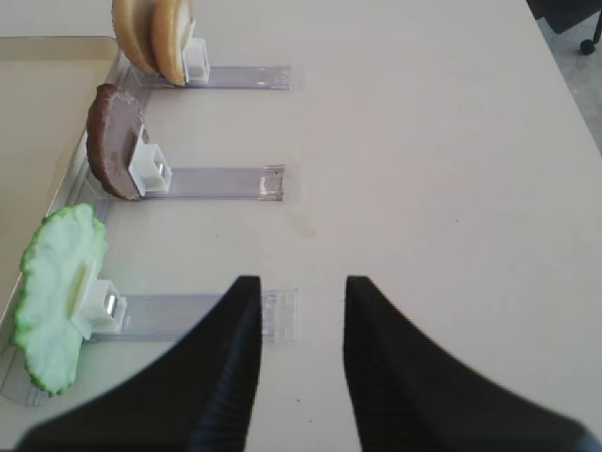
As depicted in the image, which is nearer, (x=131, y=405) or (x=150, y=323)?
(x=131, y=405)

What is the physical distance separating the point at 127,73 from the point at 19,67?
0.344 feet

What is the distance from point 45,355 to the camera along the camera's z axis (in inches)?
9.72

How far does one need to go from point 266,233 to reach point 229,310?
25.1 centimetres

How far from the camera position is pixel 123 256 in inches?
13.11

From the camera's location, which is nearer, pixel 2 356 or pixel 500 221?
pixel 2 356

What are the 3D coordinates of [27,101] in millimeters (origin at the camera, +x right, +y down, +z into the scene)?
(-248, -99, 416)

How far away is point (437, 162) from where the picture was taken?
0.396 m

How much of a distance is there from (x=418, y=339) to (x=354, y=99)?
1.248ft

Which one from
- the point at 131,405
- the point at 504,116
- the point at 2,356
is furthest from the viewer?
the point at 504,116

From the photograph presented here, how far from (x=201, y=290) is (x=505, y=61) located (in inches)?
15.25

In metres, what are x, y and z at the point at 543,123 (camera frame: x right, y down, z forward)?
(0.221, -0.081, 0.427)

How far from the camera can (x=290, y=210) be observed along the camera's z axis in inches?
14.17

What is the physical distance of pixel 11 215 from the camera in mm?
338

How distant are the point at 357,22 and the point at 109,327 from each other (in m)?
0.409

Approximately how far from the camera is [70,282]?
0.271m

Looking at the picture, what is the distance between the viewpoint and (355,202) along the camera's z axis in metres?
0.366

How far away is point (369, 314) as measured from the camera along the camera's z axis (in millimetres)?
96

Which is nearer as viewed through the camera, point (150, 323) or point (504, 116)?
point (150, 323)

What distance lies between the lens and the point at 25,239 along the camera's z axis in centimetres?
32.5

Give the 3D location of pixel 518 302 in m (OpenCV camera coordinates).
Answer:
(0.148, 0.062, 0.318)

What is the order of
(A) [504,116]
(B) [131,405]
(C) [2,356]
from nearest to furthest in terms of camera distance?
(B) [131,405]
(C) [2,356]
(A) [504,116]

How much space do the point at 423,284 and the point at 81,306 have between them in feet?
0.727
